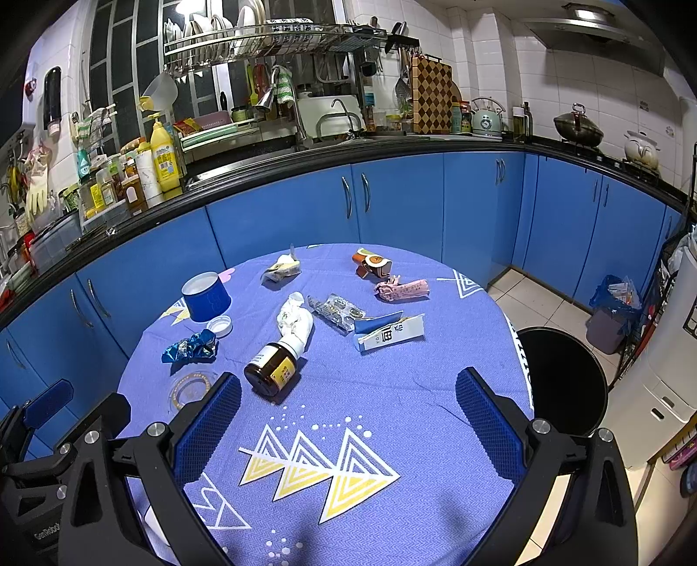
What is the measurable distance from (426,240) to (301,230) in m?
0.471

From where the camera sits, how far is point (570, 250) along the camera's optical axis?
3.356 ft

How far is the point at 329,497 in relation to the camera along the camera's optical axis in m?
0.175

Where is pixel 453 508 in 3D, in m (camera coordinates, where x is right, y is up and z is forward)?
(0.084, -0.171, 0.152)

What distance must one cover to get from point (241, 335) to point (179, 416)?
29.9cm

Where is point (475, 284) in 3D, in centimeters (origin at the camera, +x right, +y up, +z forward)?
(20.1, 1.8, 39.2)

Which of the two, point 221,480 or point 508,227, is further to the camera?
point 508,227

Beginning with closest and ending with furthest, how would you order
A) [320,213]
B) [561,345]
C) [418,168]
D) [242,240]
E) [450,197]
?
1. [561,345]
2. [242,240]
3. [320,213]
4. [418,168]
5. [450,197]

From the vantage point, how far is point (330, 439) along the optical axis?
0.223m

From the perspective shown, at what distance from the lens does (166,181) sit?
26.34 inches

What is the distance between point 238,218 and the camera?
21.70 inches

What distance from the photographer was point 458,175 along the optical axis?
83.5 centimetres

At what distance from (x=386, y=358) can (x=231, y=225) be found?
460 mm

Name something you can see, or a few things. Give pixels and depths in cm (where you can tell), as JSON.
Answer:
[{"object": "blister pack", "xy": [336, 309]}, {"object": "white appliance", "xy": [671, 362]}, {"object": "blue-white carton", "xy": [388, 333], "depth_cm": 30.6}, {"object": "crumpled white tissue", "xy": [296, 320], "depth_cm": 33.6}, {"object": "blue patterned cloth", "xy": [392, 414], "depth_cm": 23.8}, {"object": "blue bag", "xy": [604, 296]}]

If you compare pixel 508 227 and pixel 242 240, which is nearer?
pixel 242 240

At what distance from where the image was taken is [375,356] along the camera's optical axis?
0.304 meters

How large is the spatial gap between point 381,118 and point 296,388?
124.8 centimetres

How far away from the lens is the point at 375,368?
28.8cm
